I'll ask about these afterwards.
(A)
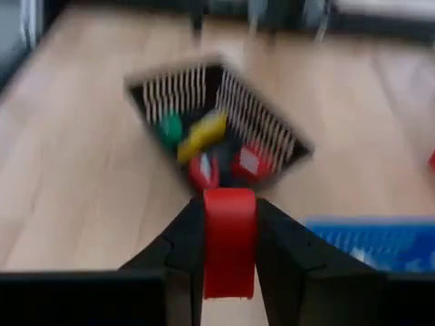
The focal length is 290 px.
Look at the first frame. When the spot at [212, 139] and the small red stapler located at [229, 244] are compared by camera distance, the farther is the spot at [212, 139].
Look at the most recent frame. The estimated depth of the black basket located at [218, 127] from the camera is 0.298 m.
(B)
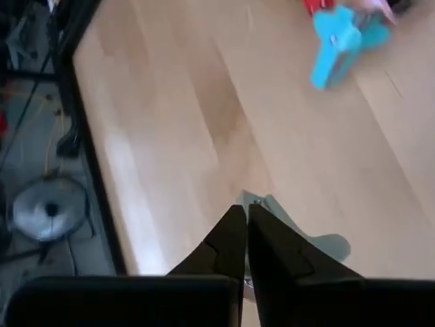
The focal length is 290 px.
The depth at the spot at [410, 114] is 0.183 m.
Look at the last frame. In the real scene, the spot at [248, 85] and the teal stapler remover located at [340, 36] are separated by 0.103 m, point to point.
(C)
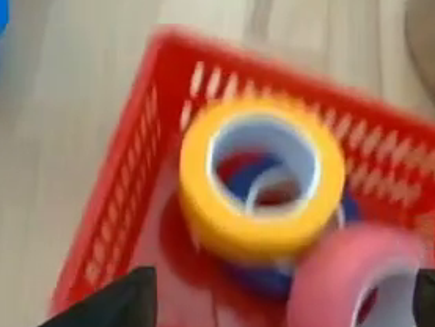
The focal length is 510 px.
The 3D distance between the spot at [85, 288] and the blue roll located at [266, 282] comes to 0.072 m.
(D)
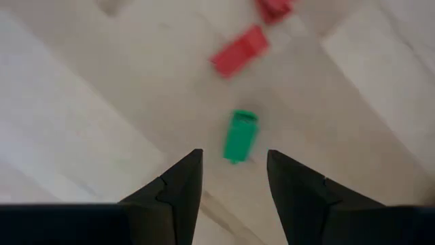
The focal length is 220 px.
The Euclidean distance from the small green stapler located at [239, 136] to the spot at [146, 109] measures 0.069 m.
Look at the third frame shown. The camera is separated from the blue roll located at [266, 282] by 0.197 m.
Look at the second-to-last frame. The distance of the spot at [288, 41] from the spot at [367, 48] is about 0.046 m.
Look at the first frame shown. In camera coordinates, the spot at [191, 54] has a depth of 0.401 m.
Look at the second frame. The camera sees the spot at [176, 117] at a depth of 0.336 m.
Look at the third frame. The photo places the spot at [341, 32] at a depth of 0.282 m.
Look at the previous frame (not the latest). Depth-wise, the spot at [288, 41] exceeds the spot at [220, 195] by 0.095 m.
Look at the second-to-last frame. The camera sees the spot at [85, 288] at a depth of 0.159 m.
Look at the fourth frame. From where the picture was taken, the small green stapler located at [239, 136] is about 0.153 m away.
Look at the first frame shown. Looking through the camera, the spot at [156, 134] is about 0.258 m away.
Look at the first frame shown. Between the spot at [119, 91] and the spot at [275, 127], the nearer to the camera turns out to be the spot at [275, 127].
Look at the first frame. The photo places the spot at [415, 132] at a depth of 0.353 m.
